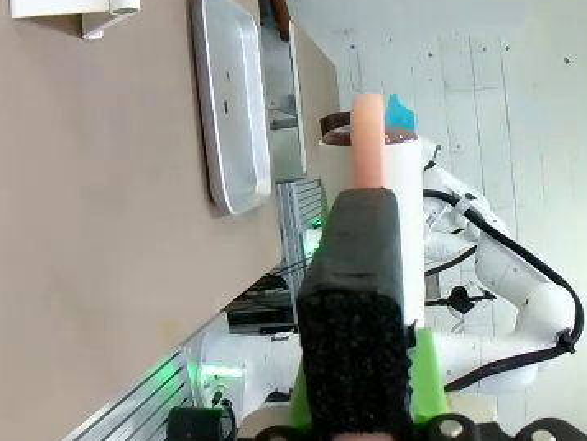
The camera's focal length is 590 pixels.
### Would you say pixel (115,316) is behind pixel (512,9), depth-wise, from the camera's view? True or false?
False

### Can you estimate how far pixel (134,357) is from pixel (448,88)? Tell me briefly.
roughly 3.873 m

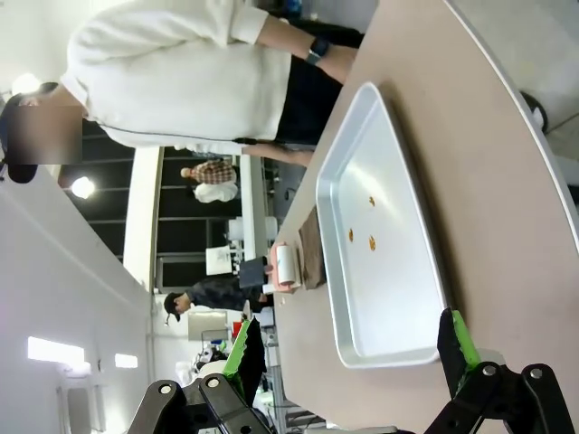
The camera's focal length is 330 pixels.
### Would you say pixel (434,257) is behind the metal tray at pixel (398,298), depth-wise, from the camera's view? True or false?
False

### Can you estimate how far the metal tray at pixel (398,298) is from pixel (167,266)? Tell me briefly.
roughly 6.532 m

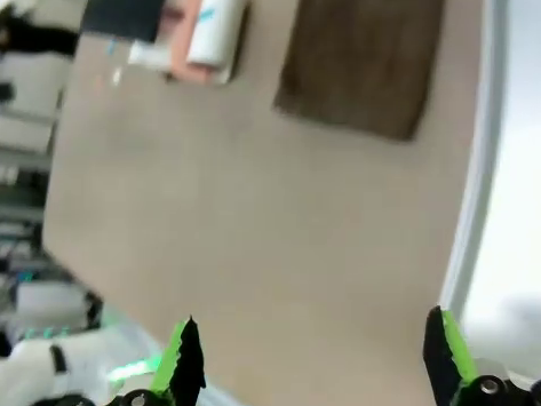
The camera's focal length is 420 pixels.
### Would you say the shiny steel tray at pixel (493,215) is behind the taupe-brown table at pixel (247,205), depth-wise, from the camera's view? True or false?
False

### Can you estimate how far the taupe-brown table at pixel (247,205) is from the folded brown cloth at pixel (367,48)? Tell me briefly.
roughly 0.197 m

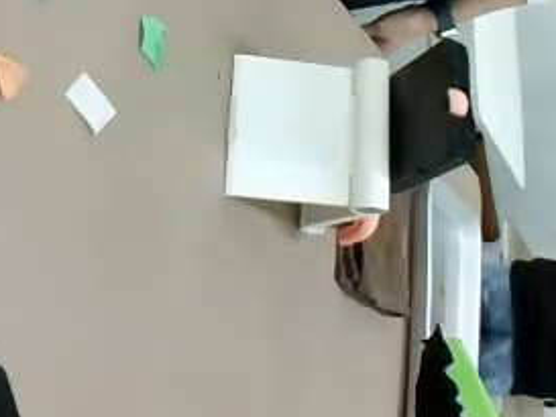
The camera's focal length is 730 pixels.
### Would you say pixel (335,108) is behind pixel (180,411), depth-wise, from the camera's view? True or false?
True

### Can you estimate how far pixel (335,108) is from pixel (84,94)? Tell me briefly.
roughly 0.202 m

